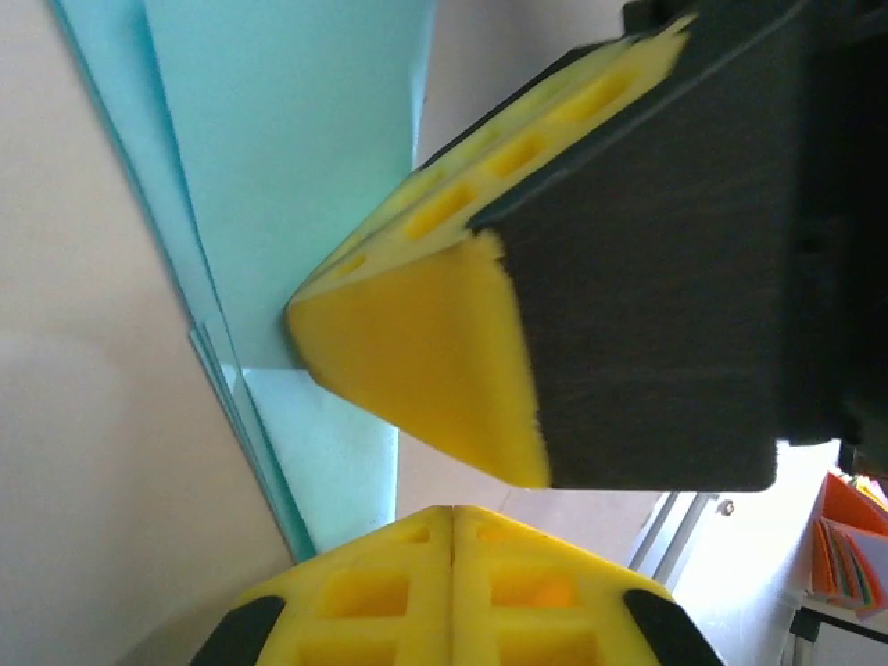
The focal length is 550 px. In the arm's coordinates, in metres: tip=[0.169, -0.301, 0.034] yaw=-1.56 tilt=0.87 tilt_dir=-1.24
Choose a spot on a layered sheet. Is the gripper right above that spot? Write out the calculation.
Layered sheet: at (278, 153)
Where the gripper would land: (383, 500)
Offset right in the picture: about -0.018 m
Offset up in the picture: about 0.062 m
Picture right, in the arm's axes = (cos(yaw), sin(yaw)) = (cos(-1.56), sin(-1.56)) = (0.011, -1.000)
Picture up, in the arm's axes = (-sin(yaw), cos(yaw)) = (1.000, 0.011)
Move = offset right * picture right + offset up * picture up = -0.018 * (0.011, -1.000) + 0.062 * (1.000, 0.011) = (0.062, 0.019) m
Target = tip + move = (0.169, -0.301) + (0.062, 0.019) = (0.231, -0.282) m
Length of the move = sqrt(0.062^2 + 0.019^2) = 0.065 m
Lined up (within 0.02 m)? 0.065 >= 0.02, so no
